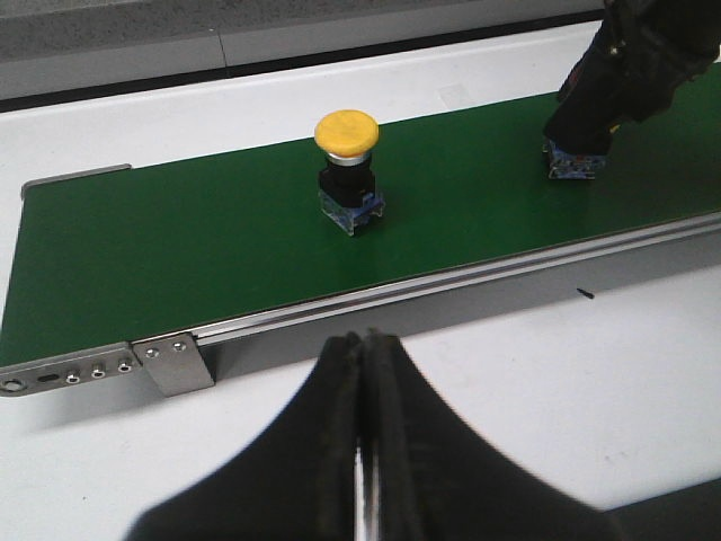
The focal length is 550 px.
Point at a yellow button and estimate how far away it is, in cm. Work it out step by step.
Pixel: (346, 134)
Endpoints: (314, 133), (379, 133)
Span in pixels = 379 − 314 = 65 px
Actual span ≈ 3.6 cm
Distance from the camera = focal length × actual span ÷ span in pixels = 550 × 3.6 ÷ 65 = 30.5 cm
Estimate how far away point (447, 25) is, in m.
0.62
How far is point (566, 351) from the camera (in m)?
0.39
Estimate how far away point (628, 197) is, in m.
0.38
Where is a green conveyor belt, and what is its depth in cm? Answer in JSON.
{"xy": [136, 254], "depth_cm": 36.1}
